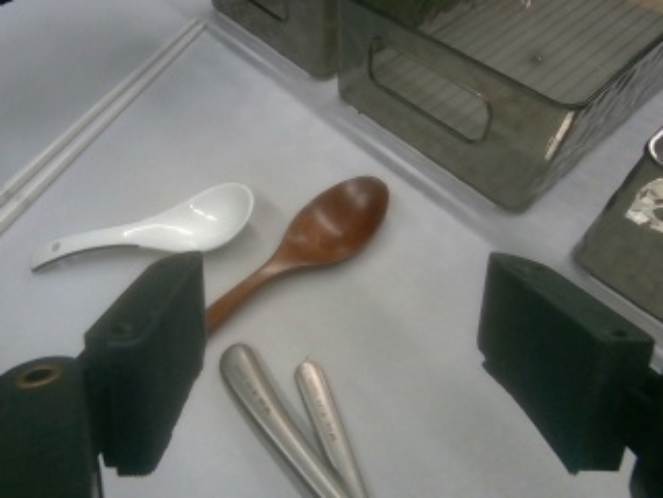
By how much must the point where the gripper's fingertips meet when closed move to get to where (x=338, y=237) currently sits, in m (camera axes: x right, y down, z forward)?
(0.002, -0.013, 0.123)

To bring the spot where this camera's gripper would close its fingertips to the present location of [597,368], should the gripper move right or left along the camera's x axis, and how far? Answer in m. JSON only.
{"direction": "right", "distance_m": 0.039}

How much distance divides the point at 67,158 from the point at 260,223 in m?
0.149

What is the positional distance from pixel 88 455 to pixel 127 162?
27.6 centimetres

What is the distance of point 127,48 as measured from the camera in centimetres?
35.9

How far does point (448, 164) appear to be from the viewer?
0.272m

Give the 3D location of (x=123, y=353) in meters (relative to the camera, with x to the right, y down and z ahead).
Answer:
(-0.030, 0.015, 0.063)

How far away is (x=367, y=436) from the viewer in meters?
0.198

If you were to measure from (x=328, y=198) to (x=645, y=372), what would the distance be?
0.187m

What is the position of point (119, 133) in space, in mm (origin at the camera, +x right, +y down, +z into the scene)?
(-149, -81, 306)

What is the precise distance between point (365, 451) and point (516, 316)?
130 millimetres

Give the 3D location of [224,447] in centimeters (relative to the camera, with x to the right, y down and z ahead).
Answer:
(-4.7, 8.7, 19.5)

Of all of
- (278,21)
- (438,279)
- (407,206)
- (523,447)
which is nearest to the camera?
(523,447)

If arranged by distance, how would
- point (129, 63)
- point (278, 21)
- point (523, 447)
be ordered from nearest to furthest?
point (523, 447) < point (278, 21) < point (129, 63)

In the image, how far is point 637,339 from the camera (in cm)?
7.0

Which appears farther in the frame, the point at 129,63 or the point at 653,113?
the point at 129,63

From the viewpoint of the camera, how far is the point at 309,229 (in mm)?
238

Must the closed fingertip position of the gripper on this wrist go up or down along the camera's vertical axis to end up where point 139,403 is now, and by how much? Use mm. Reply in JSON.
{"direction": "down", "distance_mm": 17}

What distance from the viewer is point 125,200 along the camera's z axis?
0.274 meters

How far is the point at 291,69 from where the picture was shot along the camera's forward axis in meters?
0.338

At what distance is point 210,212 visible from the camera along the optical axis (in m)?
0.251

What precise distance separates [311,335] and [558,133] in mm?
147

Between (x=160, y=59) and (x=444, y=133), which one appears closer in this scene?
(x=444, y=133)

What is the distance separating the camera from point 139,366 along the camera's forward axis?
0.065m

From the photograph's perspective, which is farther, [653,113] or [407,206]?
[653,113]

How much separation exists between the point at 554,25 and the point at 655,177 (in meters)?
0.226

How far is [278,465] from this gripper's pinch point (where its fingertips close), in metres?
0.119
